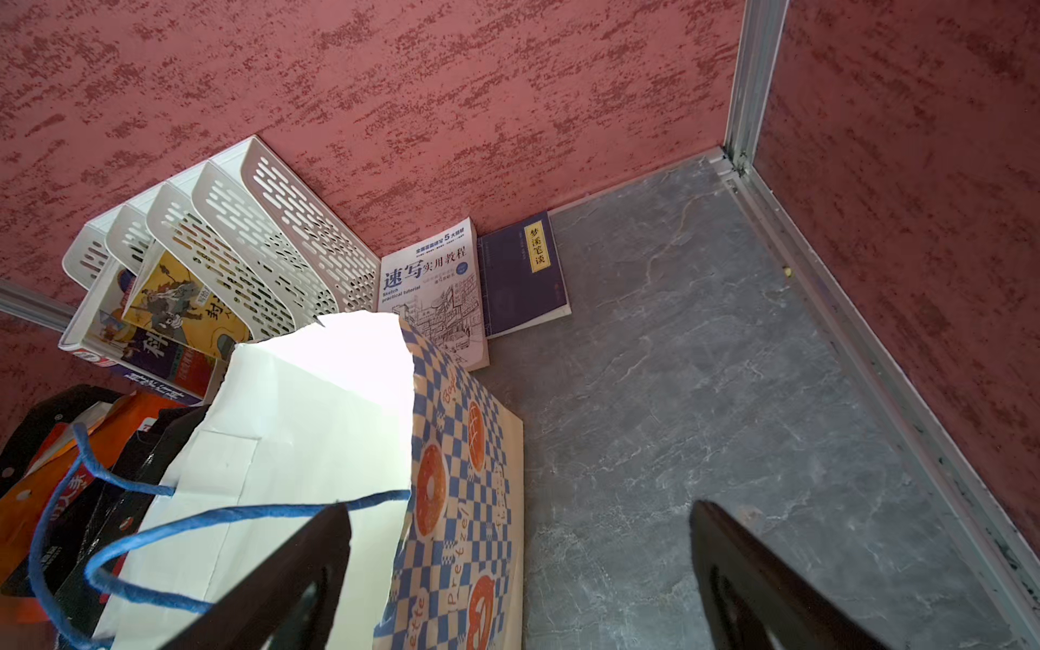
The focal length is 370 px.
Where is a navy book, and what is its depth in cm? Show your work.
Position in the image: (521, 274)
Edge pixels: (481, 283), (560, 264)
Apparent span = √((560 - 481)² + (283 - 264)²) = 81 px
Real span ≈ 12.7 cm
Distance from the camera = focal length · real span / apparent span = 370 · 12.7 / 81 = 58.0 cm
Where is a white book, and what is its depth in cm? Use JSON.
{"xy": [431, 274], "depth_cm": 61.8}
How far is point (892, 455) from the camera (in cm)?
33.6
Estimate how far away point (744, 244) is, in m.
0.473
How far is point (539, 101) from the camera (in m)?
0.496
